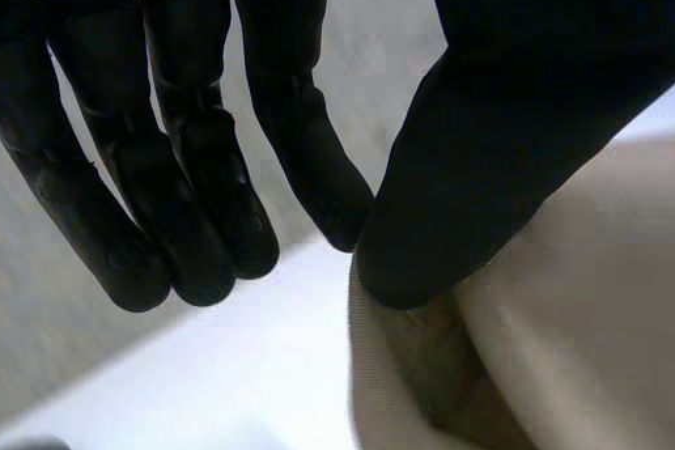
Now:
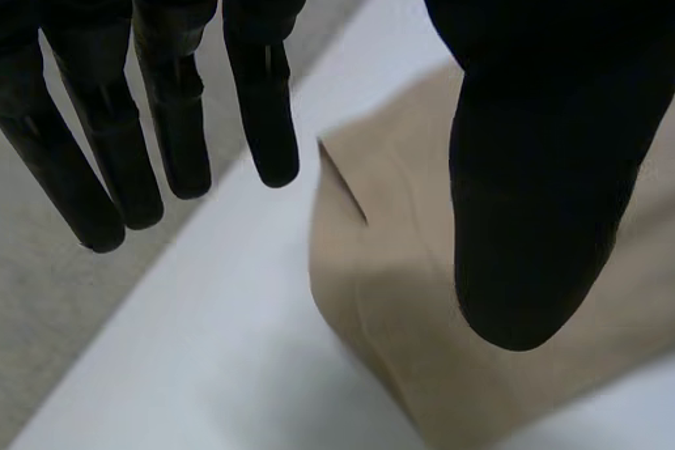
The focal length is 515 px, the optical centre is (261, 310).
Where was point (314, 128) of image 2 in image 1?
hidden
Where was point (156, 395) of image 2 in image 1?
[182, 409]
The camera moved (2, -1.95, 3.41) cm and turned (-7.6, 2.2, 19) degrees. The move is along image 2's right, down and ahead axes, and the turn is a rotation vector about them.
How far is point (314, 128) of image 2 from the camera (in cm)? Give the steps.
Match in image 1: hidden, so can't triangulate
Depth ≈ 51.5 cm
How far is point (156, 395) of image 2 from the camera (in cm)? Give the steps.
Match in image 1: (182, 409)
Lens distortion: small
Without the rotation = (182, 409) rotated by (7.6, -2.2, -19) degrees = (189, 364)
Parallax in x = 189 − 156 = 33 px
Pixels from centre = 189 − 261 = -72 px
Depth = (focal length × move right − pixels from centre × move ahead) ÷ parallax = (515 × 2 − (-72) × 3.41) ÷ 33 = (1030 − (-245.52)) ÷ 33 = 1275.52 ÷ 33 = 38.7 cm
